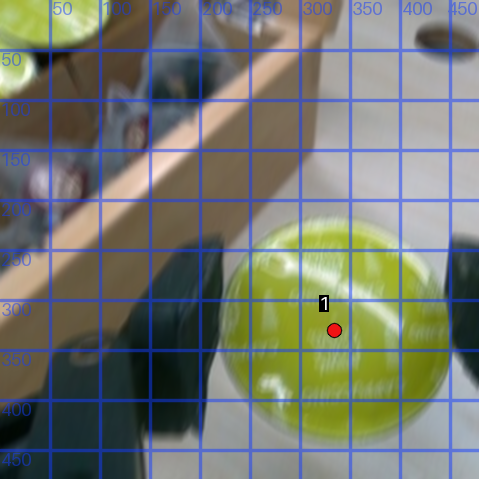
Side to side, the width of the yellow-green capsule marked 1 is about 5 centimeters.
